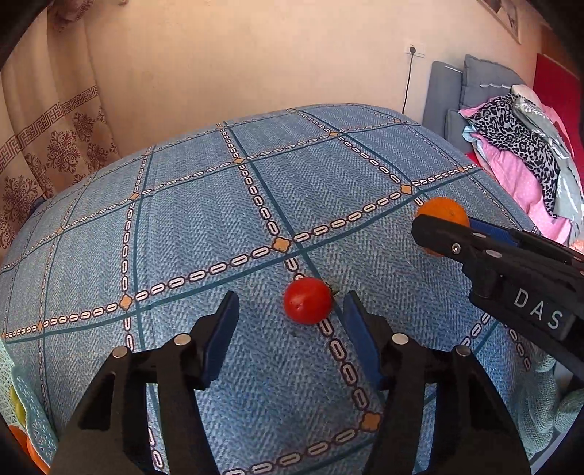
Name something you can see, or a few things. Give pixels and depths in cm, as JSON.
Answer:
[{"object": "round red tomato", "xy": [308, 300], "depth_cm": 11.2}]

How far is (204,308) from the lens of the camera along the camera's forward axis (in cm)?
13.0

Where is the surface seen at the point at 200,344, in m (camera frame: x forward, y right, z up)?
(0.073, -0.034, -0.039)

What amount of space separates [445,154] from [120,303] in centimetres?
38.9

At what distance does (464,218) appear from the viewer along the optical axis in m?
0.106

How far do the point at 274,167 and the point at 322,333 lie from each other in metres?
0.163

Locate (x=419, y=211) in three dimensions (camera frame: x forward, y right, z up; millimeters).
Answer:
(127, 84, 18)

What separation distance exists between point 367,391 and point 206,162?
0.262 m

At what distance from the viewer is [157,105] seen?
0.670m

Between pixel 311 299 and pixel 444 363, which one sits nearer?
pixel 444 363

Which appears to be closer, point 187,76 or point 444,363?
point 444,363

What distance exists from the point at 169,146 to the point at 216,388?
32.4cm

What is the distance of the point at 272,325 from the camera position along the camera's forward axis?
12.3cm

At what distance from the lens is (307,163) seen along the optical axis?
22.1 centimetres

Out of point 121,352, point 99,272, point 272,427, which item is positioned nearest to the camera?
point 121,352

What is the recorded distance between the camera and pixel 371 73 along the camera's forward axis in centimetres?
83.6

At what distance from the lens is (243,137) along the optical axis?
0.911 ft

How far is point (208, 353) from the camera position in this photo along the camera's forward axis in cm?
7.0
